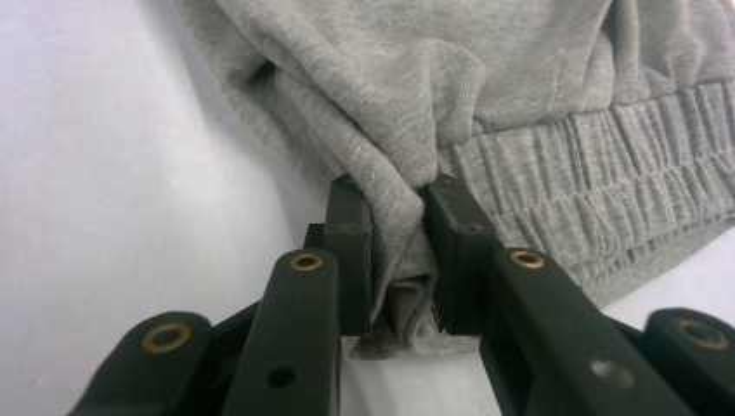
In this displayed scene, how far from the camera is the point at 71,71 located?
0.358 feet

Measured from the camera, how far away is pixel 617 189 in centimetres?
10.5

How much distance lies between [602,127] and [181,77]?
0.129 meters

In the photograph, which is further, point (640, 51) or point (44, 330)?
point (640, 51)

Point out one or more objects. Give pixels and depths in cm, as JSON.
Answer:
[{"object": "grey fabric", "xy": [390, 78], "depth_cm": 9.4}, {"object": "elastic waistband", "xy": [591, 182], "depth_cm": 10.2}]

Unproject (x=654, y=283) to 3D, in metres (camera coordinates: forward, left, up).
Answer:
(0.151, -0.116, -0.031)

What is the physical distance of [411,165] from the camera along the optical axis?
0.088m

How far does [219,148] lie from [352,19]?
5.5 cm

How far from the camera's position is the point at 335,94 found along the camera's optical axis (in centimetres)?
8.7

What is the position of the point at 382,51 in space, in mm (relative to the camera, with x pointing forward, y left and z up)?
(104, -4, 43)

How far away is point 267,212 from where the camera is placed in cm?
11.3

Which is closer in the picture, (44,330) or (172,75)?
(44,330)

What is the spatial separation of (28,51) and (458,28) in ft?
0.412

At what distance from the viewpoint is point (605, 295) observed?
0.372 ft

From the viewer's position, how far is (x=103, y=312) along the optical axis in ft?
0.305

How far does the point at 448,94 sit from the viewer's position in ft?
0.325

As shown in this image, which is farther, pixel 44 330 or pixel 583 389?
pixel 44 330

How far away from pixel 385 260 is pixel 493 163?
3.9 cm
